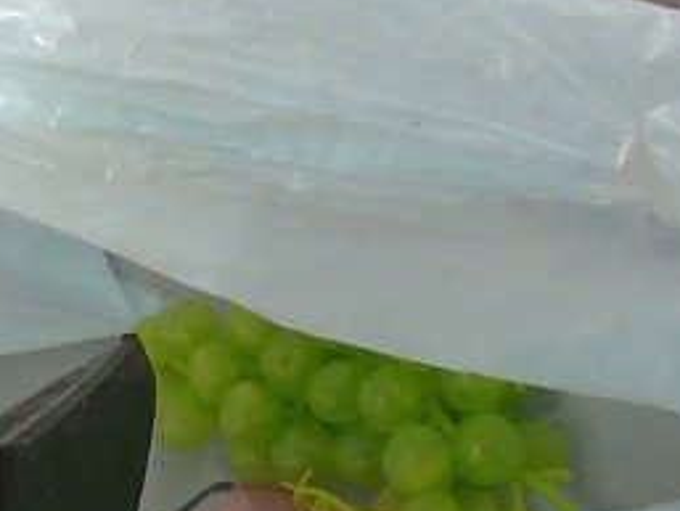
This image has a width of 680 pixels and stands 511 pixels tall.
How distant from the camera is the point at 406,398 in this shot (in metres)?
0.29

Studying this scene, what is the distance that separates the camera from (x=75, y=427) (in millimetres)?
125

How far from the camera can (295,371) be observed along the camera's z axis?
30.5cm

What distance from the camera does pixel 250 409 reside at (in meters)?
0.31

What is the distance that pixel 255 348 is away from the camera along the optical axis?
31.4cm

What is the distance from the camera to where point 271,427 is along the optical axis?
1.010ft

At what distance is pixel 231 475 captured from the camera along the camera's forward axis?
0.31 meters

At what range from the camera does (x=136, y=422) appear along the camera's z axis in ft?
0.48

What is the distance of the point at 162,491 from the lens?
316 millimetres
